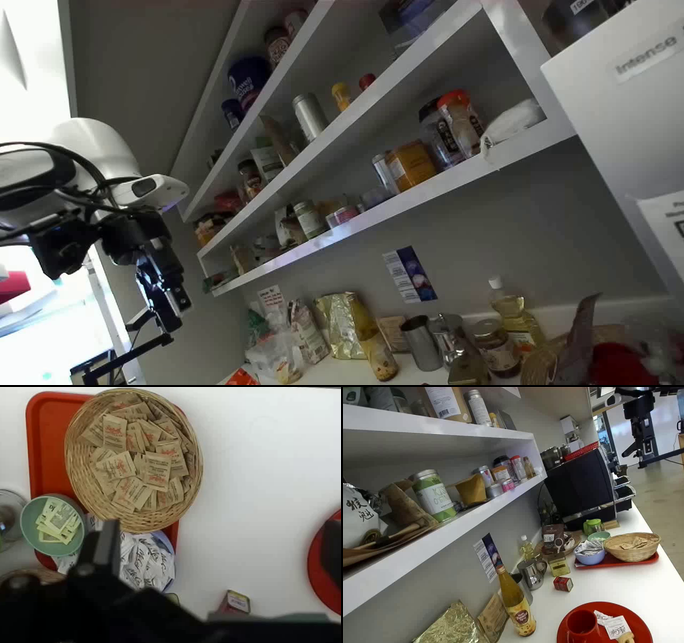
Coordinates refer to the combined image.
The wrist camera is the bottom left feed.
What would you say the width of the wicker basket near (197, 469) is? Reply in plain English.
Around 23.3 centimeters across.
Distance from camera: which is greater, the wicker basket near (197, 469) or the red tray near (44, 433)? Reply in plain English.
Farther: the red tray
